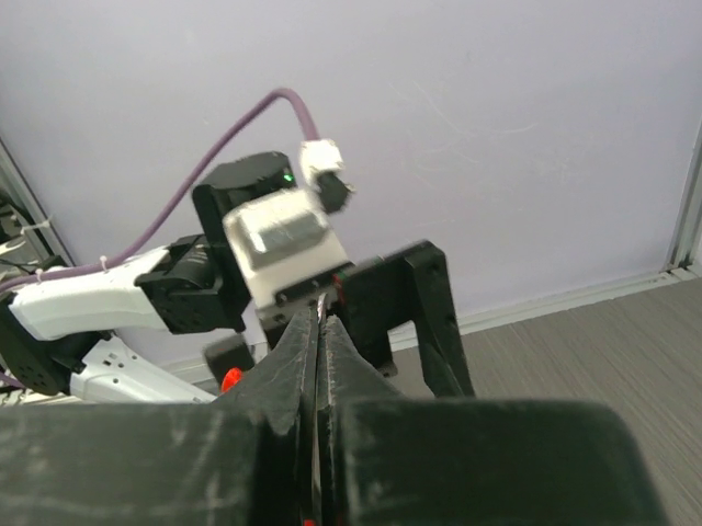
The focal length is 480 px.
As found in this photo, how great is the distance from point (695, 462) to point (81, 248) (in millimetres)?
863

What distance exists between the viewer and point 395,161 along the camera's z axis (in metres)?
0.713

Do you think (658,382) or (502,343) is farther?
(502,343)

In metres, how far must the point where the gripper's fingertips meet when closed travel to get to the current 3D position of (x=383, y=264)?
0.120

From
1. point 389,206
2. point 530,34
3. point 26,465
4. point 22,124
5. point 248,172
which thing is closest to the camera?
point 26,465

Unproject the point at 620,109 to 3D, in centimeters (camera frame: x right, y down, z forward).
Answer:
(40.4, -23.2, 73.0)

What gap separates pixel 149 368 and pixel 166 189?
281mm

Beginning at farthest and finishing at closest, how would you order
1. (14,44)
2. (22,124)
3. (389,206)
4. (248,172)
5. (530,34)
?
(389,206)
(530,34)
(22,124)
(14,44)
(248,172)

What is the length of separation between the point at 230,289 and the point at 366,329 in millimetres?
133

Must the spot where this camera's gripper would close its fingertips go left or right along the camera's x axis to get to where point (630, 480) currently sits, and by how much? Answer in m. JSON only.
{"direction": "right", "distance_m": 0.029}

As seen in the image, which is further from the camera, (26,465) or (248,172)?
(248,172)

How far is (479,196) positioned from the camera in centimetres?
77.0

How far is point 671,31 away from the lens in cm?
68.1

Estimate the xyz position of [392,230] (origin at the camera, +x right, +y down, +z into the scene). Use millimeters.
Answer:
(66, -52, 775)

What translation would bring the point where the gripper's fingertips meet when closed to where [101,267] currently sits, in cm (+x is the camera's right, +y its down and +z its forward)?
(-21.7, -1.5, 27.1)

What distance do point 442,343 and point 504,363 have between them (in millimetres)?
513

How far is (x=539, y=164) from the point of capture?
0.758m

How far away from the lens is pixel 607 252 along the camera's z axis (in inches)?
34.46

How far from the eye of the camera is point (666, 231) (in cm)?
87.1

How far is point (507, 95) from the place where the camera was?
69.0 centimetres

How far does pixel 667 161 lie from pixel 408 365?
1.762 ft

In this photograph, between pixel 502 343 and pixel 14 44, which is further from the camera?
pixel 502 343

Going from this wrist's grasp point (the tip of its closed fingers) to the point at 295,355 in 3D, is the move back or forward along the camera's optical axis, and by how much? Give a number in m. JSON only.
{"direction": "back", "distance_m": 0.044}

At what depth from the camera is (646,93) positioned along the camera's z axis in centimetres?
72.5

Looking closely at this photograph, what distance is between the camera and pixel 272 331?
0.832ft

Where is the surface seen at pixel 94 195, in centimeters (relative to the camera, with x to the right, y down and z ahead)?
(-36.7, -9.7, 66.1)

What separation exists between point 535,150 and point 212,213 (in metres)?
0.584
